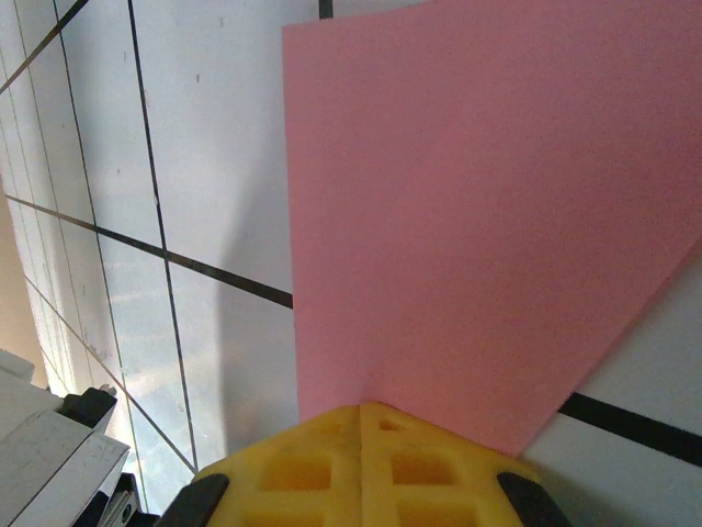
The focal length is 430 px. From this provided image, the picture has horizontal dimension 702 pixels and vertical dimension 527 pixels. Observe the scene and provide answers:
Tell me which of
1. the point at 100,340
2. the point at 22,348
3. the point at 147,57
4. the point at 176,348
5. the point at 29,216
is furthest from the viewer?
the point at 22,348

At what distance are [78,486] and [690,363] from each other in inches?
4.30

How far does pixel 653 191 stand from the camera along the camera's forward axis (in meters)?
0.048

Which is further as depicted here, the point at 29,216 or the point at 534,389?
the point at 29,216

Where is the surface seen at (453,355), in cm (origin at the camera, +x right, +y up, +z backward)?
(1.8, -1.5, -7.4)

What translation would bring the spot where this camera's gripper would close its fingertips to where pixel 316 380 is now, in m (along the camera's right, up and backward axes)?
(-0.010, 0.007, -0.013)

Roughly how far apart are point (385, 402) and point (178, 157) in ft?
0.334

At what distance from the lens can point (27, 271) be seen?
0.515 meters

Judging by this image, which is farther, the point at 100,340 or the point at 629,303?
the point at 100,340

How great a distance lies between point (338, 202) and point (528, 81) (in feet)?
0.137

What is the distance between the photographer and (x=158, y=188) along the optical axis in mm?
157

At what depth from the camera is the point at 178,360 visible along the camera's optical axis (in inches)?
7.04

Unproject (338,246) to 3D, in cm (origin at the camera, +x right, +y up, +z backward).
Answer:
(-0.3, 0.4, -9.0)

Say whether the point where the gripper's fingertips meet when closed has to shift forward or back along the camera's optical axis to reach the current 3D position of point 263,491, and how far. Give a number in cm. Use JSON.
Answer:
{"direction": "back", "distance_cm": 3.2}

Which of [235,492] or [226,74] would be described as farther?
[226,74]

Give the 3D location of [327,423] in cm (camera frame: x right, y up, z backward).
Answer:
(-0.4, -2.9, -8.1)

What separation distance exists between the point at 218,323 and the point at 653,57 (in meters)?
0.129

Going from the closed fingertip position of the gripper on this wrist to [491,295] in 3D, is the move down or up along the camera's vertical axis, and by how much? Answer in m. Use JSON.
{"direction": "up", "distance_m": 0.030}

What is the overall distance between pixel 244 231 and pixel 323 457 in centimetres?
6.7

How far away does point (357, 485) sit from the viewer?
61mm

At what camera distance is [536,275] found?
0.198 feet

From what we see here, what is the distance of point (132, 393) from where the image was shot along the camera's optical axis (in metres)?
0.250

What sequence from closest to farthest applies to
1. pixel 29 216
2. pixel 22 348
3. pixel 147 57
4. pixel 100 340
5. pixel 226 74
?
1. pixel 226 74
2. pixel 147 57
3. pixel 100 340
4. pixel 29 216
5. pixel 22 348

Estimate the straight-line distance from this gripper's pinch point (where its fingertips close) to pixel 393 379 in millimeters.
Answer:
16

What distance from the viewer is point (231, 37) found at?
0.103 m

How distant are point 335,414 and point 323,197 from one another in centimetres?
4.4

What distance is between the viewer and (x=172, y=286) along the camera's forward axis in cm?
16.6
